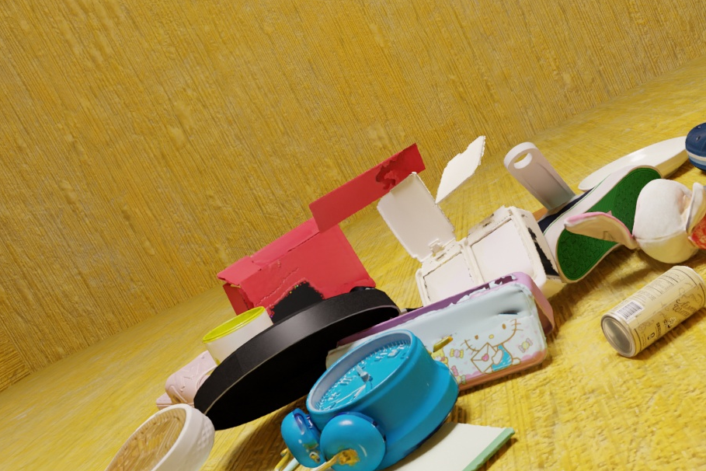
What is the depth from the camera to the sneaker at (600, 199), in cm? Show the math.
Edge pixels: (550, 249), (660, 177)
Actual size parallel to the image plane ≈ 14.5 cm
Size in pixels = √((660 - 550)² + (249 - 177)²) = 131 px
Focal length ≈ 710 px
Distance from the camera = focal length · actual size / size in pixels = 710 · 14.5 / 131 = 78.6 cm
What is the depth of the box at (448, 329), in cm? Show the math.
Edge pixels: (326, 365), (538, 287)
Actual size parallel to the image plane ≈ 20.7 cm
Size in pixels = √((538 - 326)² + (365 - 287)²) = 226 px
Distance from the camera = focal length · actual size / size in pixels = 710 · 20.7 / 226 = 65.0 cm
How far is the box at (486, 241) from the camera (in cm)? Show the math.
Edge pixels: (378, 203), (564, 285)
Actual size parallel to the image plane ≈ 20.4 cm
Size in pixels = √((564 - 378)² + (285 - 203)²) = 203 px
Distance from the camera = focal length · actual size / size in pixels = 710 · 20.4 / 203 = 71.3 cm
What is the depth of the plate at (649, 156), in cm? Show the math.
Edge pixels: (578, 185), (687, 153)
Actual size parallel to the image plane ≈ 17.2 cm
Size in pixels = √((687 - 578)² + (185 - 153)²) = 114 px
Distance from the camera = focal length · actual size / size in pixels = 710 · 17.2 / 114 = 107.1 cm
